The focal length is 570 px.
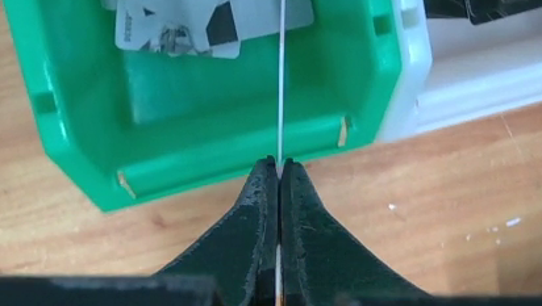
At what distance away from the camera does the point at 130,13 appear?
236 mm

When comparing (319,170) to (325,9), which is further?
(319,170)

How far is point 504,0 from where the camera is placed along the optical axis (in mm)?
251

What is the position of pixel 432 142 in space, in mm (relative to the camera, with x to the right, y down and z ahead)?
(82, -6, 286)

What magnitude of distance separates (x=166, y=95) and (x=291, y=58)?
0.195ft

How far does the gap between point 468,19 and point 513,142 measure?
7.8 centimetres

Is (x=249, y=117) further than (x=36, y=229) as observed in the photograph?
No

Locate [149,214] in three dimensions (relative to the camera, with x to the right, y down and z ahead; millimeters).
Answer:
(-58, 29, 276)

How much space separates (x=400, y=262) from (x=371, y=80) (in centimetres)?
13.4

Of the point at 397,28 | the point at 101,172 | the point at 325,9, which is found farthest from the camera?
the point at 325,9

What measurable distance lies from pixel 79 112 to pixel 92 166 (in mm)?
20

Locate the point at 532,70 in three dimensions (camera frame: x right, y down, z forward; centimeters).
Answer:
(11.2, -3.6, 23.8)

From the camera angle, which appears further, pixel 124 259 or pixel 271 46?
pixel 124 259

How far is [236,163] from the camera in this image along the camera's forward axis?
0.23 meters

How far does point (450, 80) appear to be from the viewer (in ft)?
0.78

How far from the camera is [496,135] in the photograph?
0.954 feet

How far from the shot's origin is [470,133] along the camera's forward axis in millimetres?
288

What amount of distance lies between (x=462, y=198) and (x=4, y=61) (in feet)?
0.76

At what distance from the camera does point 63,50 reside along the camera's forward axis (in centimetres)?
19.0

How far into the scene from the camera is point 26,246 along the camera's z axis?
0.27 meters

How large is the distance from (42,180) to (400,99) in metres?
0.17

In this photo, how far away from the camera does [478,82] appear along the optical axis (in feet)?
0.77

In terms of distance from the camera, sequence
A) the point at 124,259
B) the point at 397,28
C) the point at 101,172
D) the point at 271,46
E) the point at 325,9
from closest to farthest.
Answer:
1. the point at 397,28
2. the point at 101,172
3. the point at 325,9
4. the point at 271,46
5. the point at 124,259
